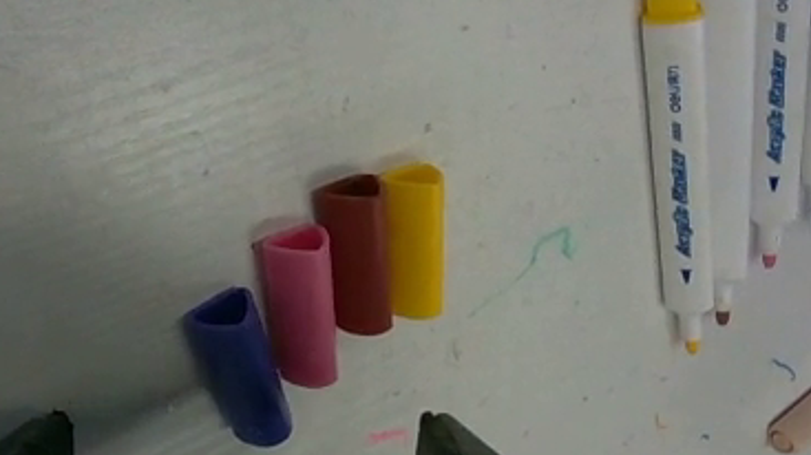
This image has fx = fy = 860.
What does the pink cap located at x=297, y=270 measure lengthwise? Tell me briefly.
About 3 cm, I think.

Determine whether the pink cap located at x=297, y=270 is narrower than 3 cm. (yes/no)
yes

Please tell me the depth of the pink cap located at x=297, y=270 as seen from the camera. Tell me briefly.
16 cm from the camera.

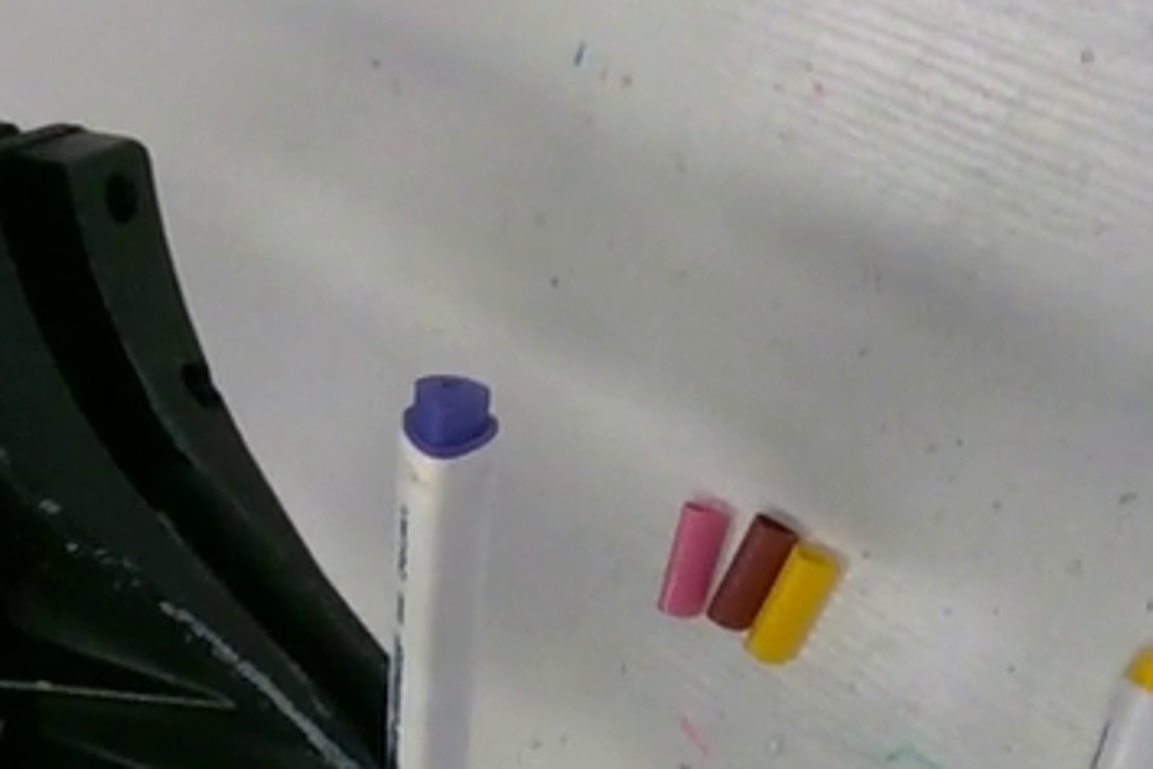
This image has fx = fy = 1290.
Please tell me the depth of the purple cap located at x=447, y=421 as seen from the camera. Tell me briefly.
17 cm from the camera.

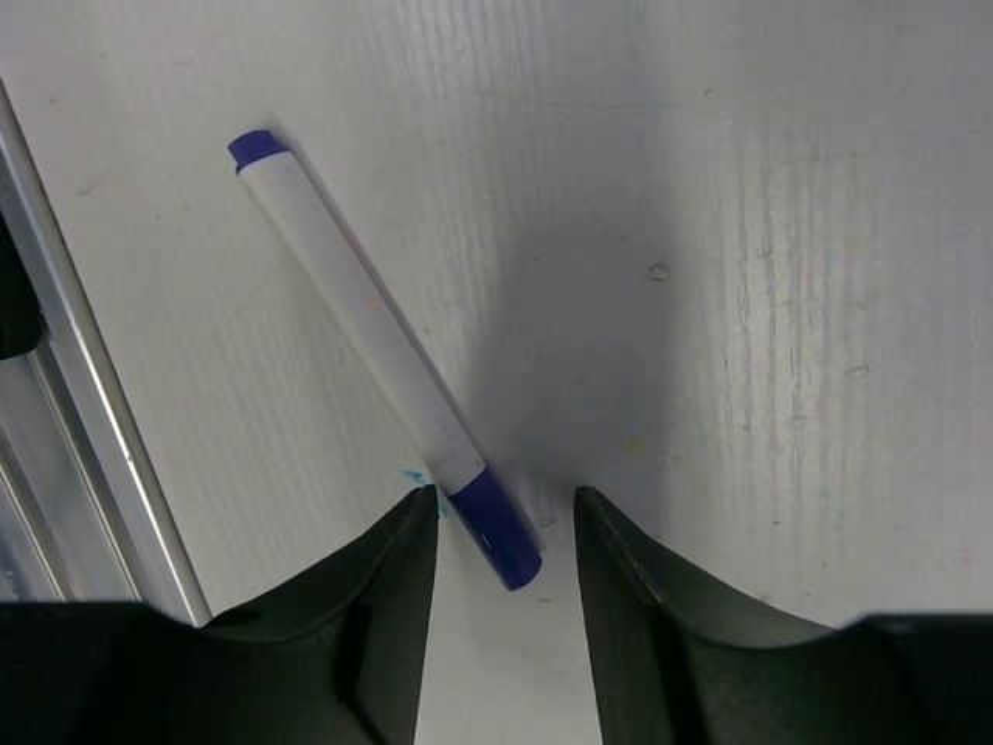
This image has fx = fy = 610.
Please tell me the depth of the purple cap located at x=491, y=516 as seen from the camera. Tell me briefly.
15 cm from the camera.

